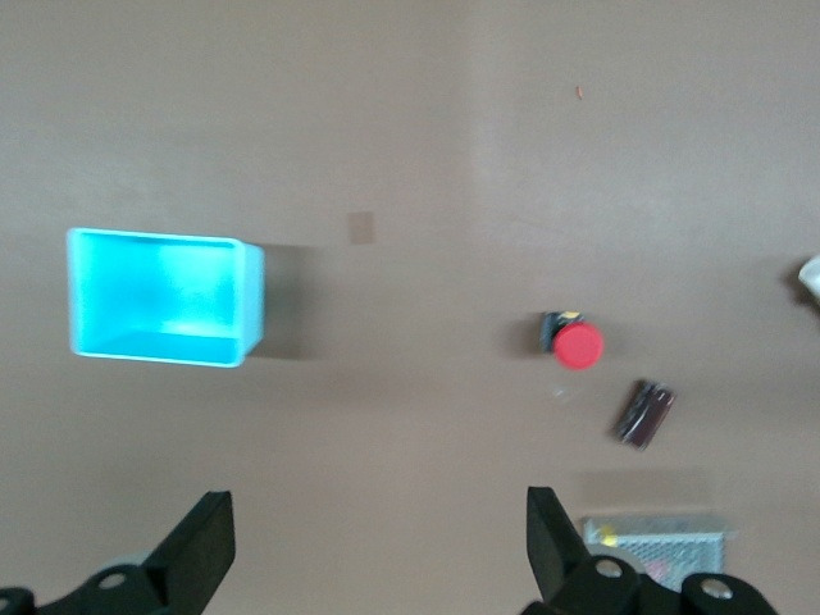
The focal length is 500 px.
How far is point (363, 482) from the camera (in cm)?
50.2
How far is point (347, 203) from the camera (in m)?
0.462
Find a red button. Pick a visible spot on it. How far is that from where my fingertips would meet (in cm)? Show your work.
Where the fingertips would meet: at (382, 500), depth ≈ 16.4 cm
Red button: at (579, 342), depth ≈ 39.8 cm
Forward = object depth - fingertip depth = 39.8 - 16.4 = 23.4 cm
Right of the fingertips ≈ 14.3 cm
Down from the fingertips ≈ -3.8 cm
Total distance = sqrt(forward^2 + right^2 + down^2) = sqrt(23.4^2 + 14.3^2 + (-3.8)^2) = 27.7 cm
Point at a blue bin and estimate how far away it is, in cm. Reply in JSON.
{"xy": [151, 297], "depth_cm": 48.2}
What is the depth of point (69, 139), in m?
0.463
